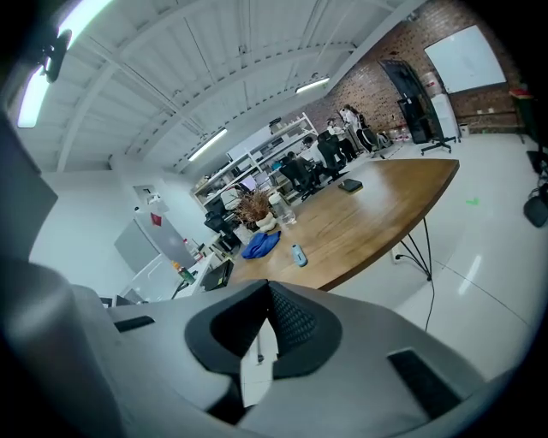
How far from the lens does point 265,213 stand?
2.235 feet

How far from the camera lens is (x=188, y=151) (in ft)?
9.552

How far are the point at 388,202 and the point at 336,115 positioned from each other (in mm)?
4478

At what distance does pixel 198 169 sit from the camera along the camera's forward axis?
346.8 cm

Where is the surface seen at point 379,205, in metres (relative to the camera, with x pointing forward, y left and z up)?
(0.329, -0.328, 0.035)

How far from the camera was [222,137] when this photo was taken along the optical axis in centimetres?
318.2

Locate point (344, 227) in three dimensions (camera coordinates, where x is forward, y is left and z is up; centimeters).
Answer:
(36.7, -22.2, -3.1)

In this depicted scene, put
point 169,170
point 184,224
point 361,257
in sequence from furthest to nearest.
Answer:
point 169,170, point 184,224, point 361,257

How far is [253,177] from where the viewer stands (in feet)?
9.317

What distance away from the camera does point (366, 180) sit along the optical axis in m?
0.518

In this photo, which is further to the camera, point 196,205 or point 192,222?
point 196,205

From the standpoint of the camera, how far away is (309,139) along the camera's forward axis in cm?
318.2

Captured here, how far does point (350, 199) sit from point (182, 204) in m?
3.191

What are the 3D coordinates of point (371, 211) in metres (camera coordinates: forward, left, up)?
(0.337, -0.299, 0.016)

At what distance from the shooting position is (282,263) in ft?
1.340

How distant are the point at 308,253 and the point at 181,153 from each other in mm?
3861

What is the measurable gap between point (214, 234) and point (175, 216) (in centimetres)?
108.0

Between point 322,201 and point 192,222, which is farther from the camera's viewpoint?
point 192,222

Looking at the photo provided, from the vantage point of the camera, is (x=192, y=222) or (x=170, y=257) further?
(x=192, y=222)

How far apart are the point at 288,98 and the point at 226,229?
4044 millimetres

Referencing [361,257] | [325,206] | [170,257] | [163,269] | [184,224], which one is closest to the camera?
[361,257]

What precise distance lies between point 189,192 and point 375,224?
3.900 meters

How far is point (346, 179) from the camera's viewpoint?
0.638m
